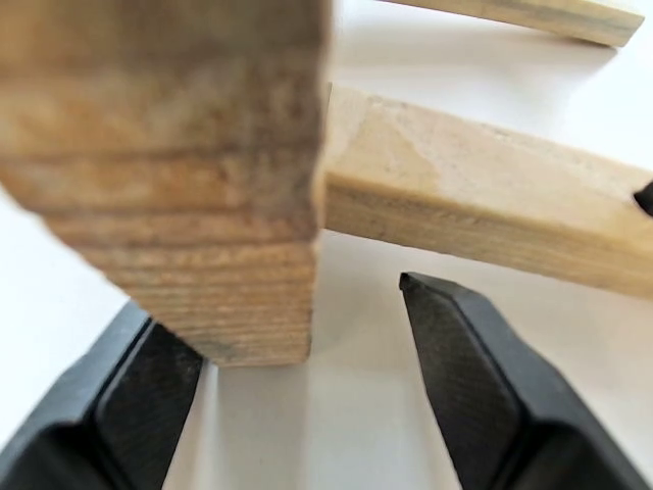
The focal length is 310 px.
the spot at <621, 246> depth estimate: 8.2 cm
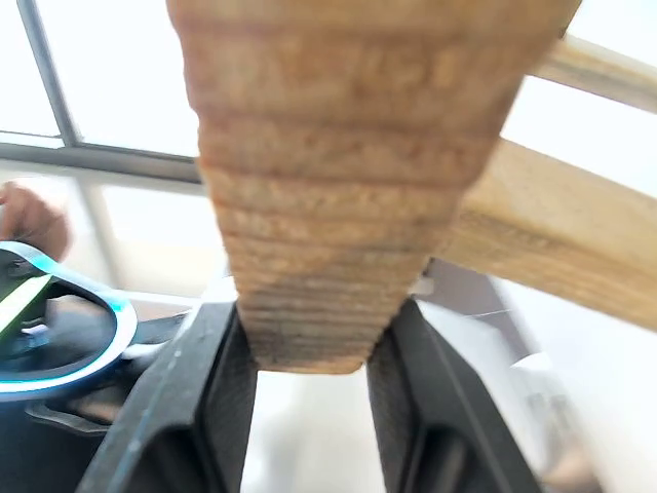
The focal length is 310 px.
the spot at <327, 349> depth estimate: 7.4 cm
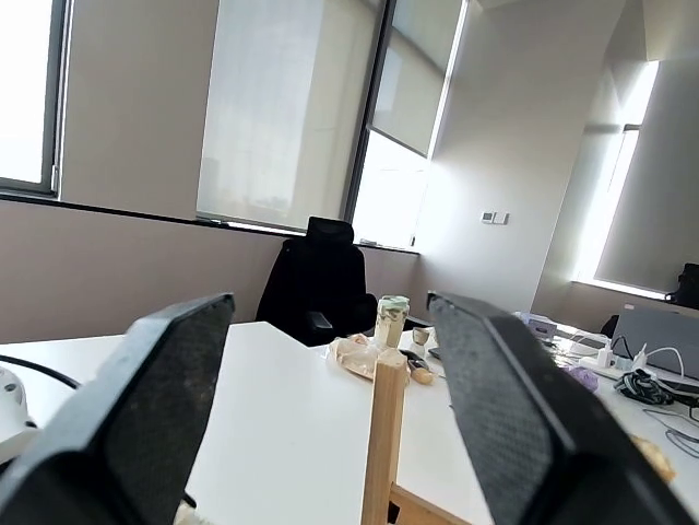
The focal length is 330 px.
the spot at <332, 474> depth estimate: 43.1 cm
